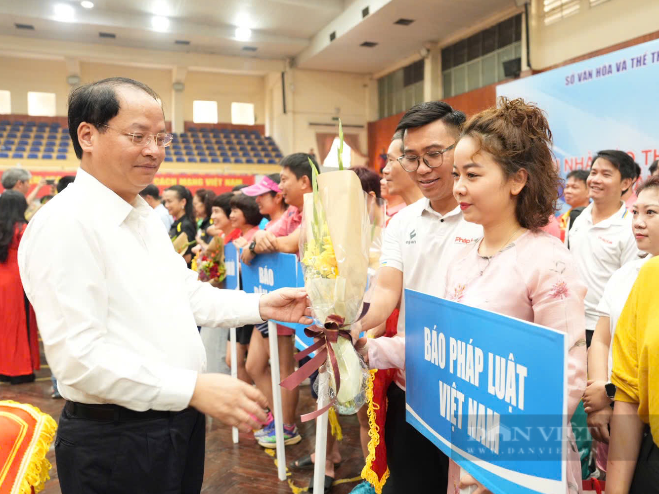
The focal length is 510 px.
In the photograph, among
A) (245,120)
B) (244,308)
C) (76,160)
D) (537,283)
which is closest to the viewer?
(537,283)

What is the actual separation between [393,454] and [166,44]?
15308mm

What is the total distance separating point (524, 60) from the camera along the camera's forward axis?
9.41 meters

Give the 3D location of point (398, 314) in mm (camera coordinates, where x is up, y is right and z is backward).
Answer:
(-241, 249, -1812)

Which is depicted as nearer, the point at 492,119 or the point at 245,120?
the point at 492,119

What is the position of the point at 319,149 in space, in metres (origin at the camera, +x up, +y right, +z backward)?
(3.21, -0.33, -16.74)

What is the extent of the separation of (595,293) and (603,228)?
39cm

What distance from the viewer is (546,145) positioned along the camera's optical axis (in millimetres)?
1236

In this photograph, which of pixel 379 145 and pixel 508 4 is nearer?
pixel 508 4

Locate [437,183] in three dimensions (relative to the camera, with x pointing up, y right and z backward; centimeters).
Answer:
(21, 35, -164)

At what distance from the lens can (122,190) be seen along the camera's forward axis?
1.39m

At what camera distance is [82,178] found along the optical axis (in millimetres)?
1344

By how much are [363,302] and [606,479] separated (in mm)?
664

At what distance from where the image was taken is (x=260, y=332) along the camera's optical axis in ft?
9.84

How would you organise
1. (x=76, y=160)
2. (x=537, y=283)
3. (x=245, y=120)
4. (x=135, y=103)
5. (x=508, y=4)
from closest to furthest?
1. (x=537, y=283)
2. (x=135, y=103)
3. (x=508, y=4)
4. (x=76, y=160)
5. (x=245, y=120)

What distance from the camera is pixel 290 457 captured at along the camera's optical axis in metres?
2.93

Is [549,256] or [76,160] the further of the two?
[76,160]

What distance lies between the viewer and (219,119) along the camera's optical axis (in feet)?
59.9

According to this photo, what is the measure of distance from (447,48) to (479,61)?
139cm

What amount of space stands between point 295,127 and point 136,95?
15.3m

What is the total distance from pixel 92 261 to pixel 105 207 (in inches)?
6.4

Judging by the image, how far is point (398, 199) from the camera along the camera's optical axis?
331cm

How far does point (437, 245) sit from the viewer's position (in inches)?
64.7
